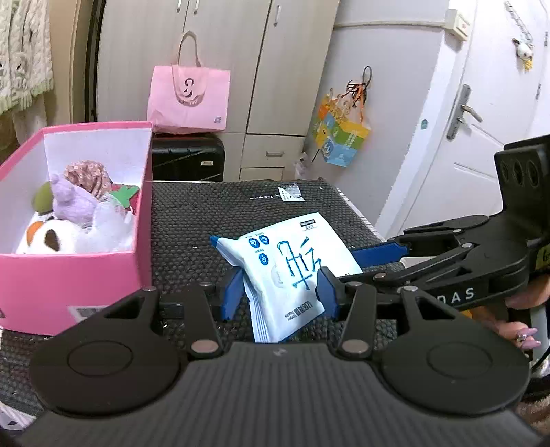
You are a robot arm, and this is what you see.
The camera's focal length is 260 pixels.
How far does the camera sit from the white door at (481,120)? I'd say 68.2 centimeters.
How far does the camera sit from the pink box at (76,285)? I'd say 13.1 centimeters.
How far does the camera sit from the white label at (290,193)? I'd say 46.1 centimeters.
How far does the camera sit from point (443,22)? I'd say 50.9 centimeters.
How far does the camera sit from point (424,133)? I'd say 72.8 centimeters.
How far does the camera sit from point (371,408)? I'd say 3.7 centimeters.
